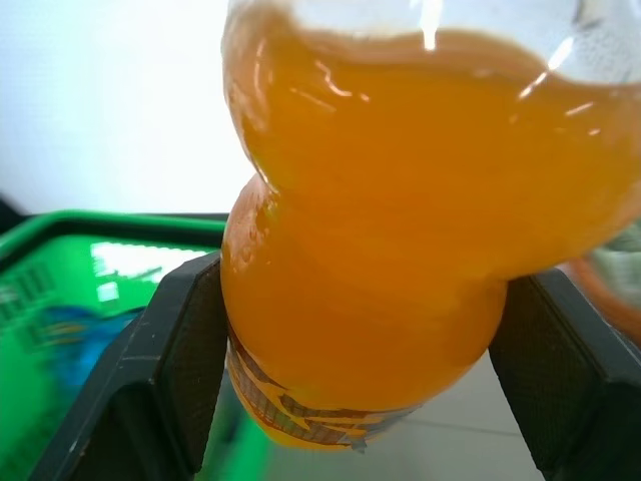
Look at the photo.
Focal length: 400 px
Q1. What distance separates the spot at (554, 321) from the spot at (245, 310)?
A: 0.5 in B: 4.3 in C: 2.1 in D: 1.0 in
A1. C: 2.1 in

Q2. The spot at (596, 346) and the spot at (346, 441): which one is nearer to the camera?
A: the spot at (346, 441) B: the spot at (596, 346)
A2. B: the spot at (596, 346)

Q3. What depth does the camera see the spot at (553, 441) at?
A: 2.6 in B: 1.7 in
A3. A: 2.6 in

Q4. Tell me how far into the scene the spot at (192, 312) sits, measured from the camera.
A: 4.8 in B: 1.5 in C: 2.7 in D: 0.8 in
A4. C: 2.7 in

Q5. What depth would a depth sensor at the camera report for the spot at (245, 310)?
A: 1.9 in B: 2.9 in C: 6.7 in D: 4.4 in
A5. B: 2.9 in

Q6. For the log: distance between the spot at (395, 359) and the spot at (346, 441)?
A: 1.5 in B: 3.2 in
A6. A: 1.5 in

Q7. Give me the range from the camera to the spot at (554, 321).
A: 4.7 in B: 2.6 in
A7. B: 2.6 in

